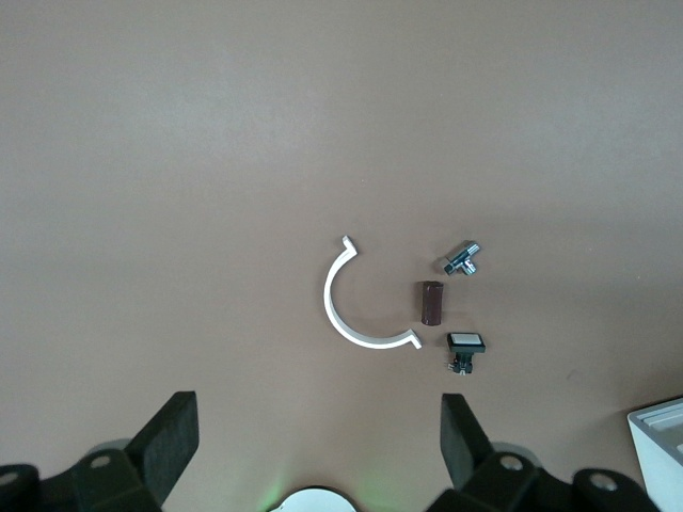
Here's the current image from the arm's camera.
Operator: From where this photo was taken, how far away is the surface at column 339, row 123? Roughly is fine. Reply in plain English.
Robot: About 57cm.
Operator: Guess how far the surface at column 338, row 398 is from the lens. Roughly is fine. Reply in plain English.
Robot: 67cm from the camera.
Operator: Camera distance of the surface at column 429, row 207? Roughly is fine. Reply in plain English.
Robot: About 59cm.
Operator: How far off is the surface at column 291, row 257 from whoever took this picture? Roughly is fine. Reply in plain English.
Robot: About 62cm.
